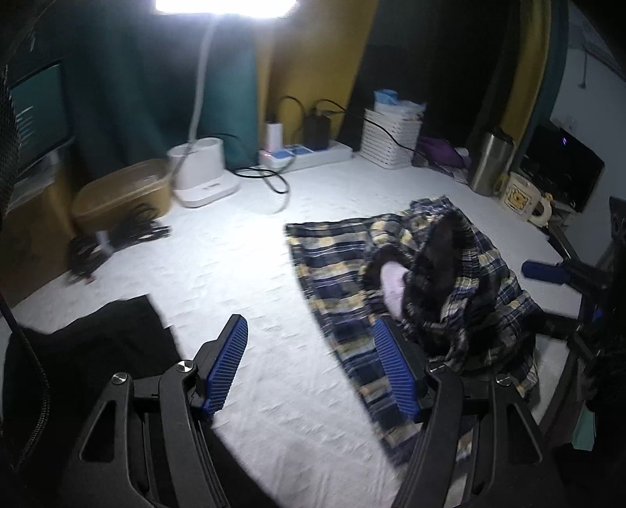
### Is it the tan tub at column 121, row 192 or the power strip at column 309, row 152 that's farther from the camera?
The power strip

### Is it the white table at column 243, row 274 or the steel tumbler at column 489, row 164 that's farther from the camera?
The steel tumbler

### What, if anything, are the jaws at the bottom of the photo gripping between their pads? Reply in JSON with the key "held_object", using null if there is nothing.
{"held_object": null}

### Report the point-to-point distance between the white slatted basket at column 400, row 133 and the white table at column 243, row 274. A rough figure will do. Say it as you would aloud.
Three hundred eighty-five millimetres

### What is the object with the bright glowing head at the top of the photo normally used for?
Lighting up a work area

### Need the farther of pixel column 184, row 423 and pixel column 306, row 168 from the camera.
Pixel column 306, row 168

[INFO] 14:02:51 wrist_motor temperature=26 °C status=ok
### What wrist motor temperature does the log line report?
The log line reports a wrist motor temperature of 26 °C.

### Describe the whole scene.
A white-covered table is lit by a bright lamp, with a crumpled plaid cloth on it and a piece of black fabric to the left. Along the back are a tan container, cables, a power strip, a white basket, a metal tumbler and a decorated mug. Two black gripper jaws with blue pads reach in from the bottom, and curtains hang behind the table.

